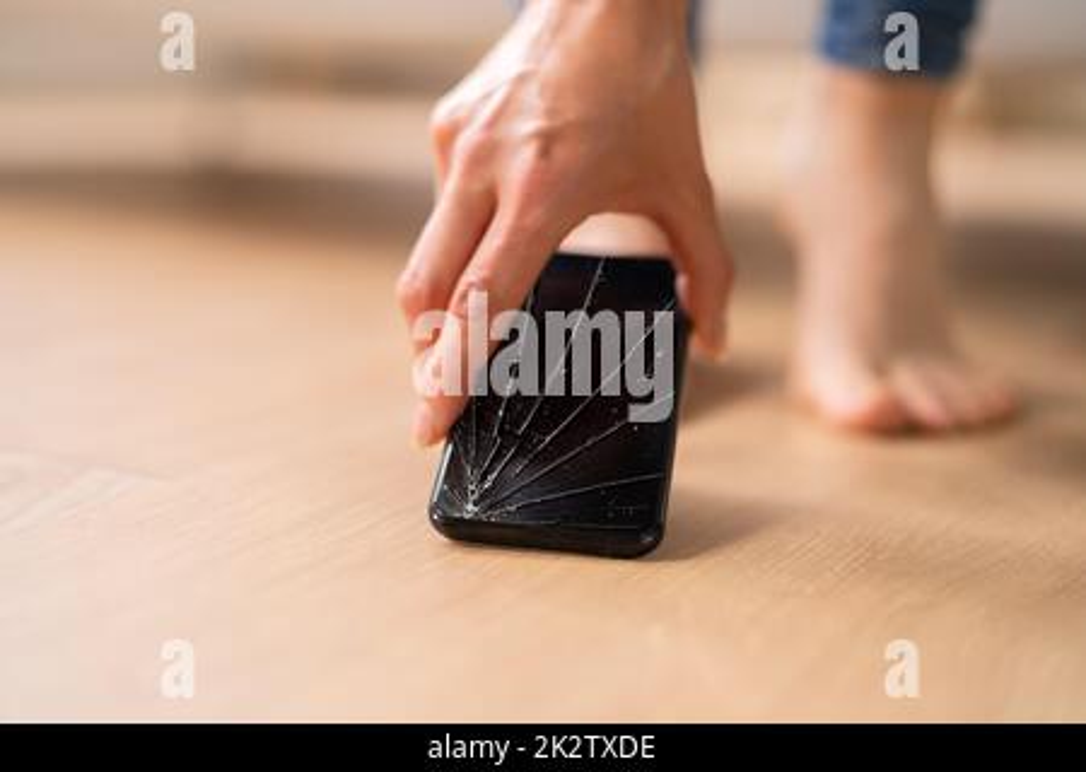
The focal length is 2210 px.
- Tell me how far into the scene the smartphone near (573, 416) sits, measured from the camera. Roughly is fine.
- 68 centimeters, roughly.
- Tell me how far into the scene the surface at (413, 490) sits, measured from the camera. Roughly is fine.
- 70 centimeters, roughly.
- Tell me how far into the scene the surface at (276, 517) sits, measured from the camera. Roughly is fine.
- 67 centimeters, roughly.
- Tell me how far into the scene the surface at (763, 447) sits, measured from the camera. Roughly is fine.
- 77 centimeters, roughly.
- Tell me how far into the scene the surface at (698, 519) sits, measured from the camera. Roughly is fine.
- 69 centimeters, roughly.
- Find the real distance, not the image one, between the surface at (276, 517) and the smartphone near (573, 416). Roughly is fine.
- Around 10 centimeters.
